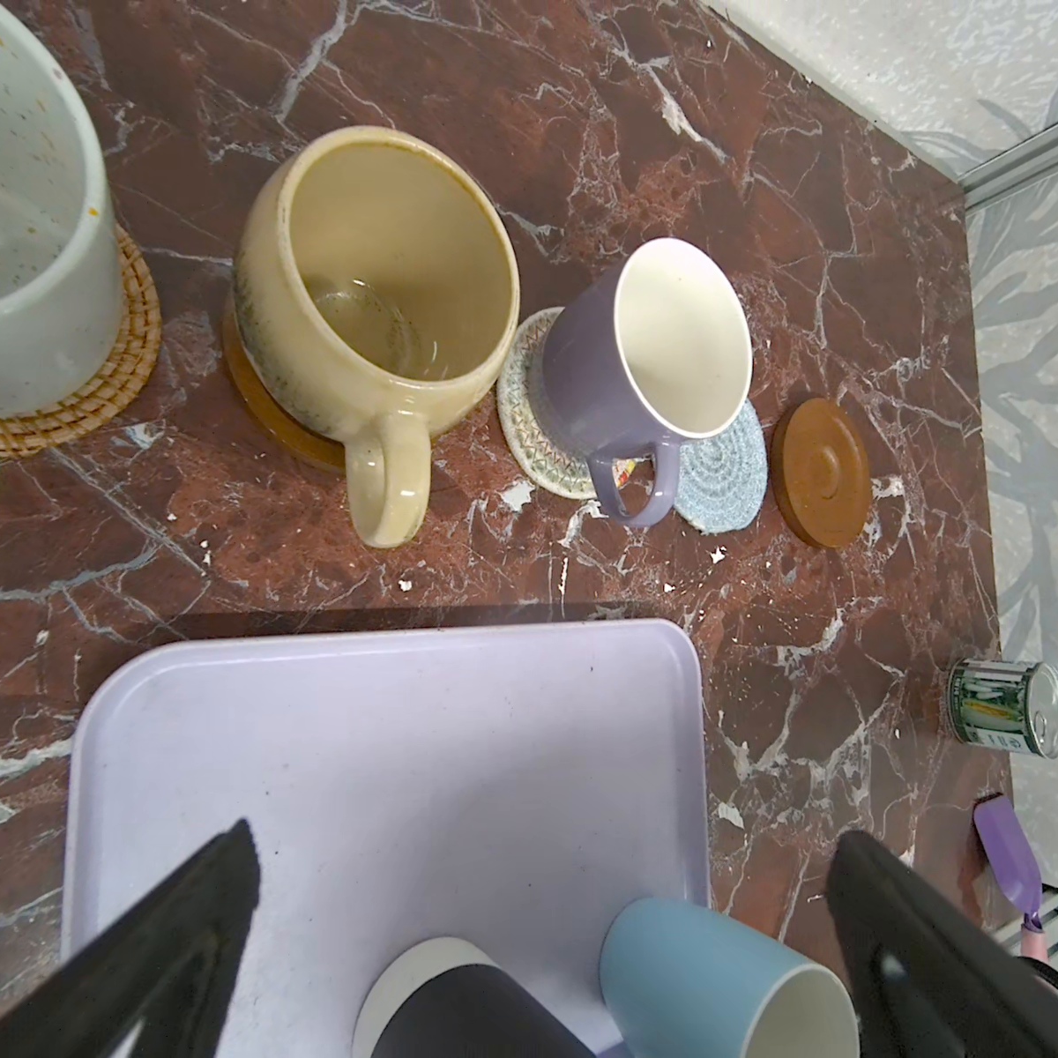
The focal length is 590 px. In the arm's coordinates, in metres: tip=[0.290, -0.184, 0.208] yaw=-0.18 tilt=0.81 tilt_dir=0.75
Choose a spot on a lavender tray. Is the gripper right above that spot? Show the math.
Lavender tray: at (383, 733)
Where the gripper would land: (301, 712)
Gap right in the image ≈ 0.037 m
Gap up in the image ≈ -0.012 m
Image right, in the arm's axes = (cos(yaw), sin(yaw)) = (cos(-0.18), sin(-0.18)) = (0.984, -0.179)
Image up, in the arm's axes = (-sin(yaw), cos(yaw)) = (0.179, 0.984)
Move = gap right · image right + gap up · image up = 0.037 · (0.984, -0.179) + (-0.012) · (0.179, 0.984) = (0.034, -0.018) m
New position = tip + move = (0.290, -0.184) + (0.034, -0.018) = (0.324, -0.202) m
Length of the move = √(0.034² + (-0.018)²) = 0.038 m
Lined up (within 0.02 m)? 0.038 ≥ 0.02, so no
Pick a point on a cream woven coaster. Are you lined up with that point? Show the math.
Cream woven coaster: at (532, 430)
Where the gripper would land: (301, 712)
Gap right in the image ≈ 0.112 m
Gap up in the image ≈ 0.134 m
Image right, in the arm's axes = (cos(yaw), sin(yaw)) = (cos(-0.18), sin(-0.18)) = (0.984, -0.179)
Image up, in the arm's axes = (-sin(yaw), cos(yaw)) = (0.179, 0.984)
Move = gap right · image right + gap up · image up = 0.112 · (0.984, -0.179) + 0.134 · (0.179, 0.984) = (0.134, 0.112) m
New position = tip + move = (0.290, -0.184) + (0.134, 0.112) = (0.424, -0.072) m
Length of the move = √(0.134² + 0.112²) = 0.175 m
Lined up (within 0.02 m)? 0.175 ≥ 0.02, so no
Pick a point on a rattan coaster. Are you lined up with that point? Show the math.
Rattan coaster: at (110, 384)
Where the gripper would land: (301, 712)
Gap right in the image ≈ -0.078 m
Gap up in the image ≈ 0.122 m
Image right, in the arm's axes = (cos(yaw), sin(yaw)) = (cos(-0.18), sin(-0.18)) = (0.984, -0.179)
Image up, in the arm's axes = (-sin(yaw), cos(yaw)) = (0.179, 0.984)
Move = gap right · image right + gap up · image up = -0.078 · (0.984, -0.179) + 0.122 · (0.179, 0.984) = (-0.055, 0.134) m
New position = tip + move = (0.290, -0.184) + (-0.055, 0.134) = (0.235, -0.050) m
Length of the move = √((-0.055)² + 0.134²) = 0.145 m
Lined up (within 0.02 m)? 0.145 ≥ 0.02, so no
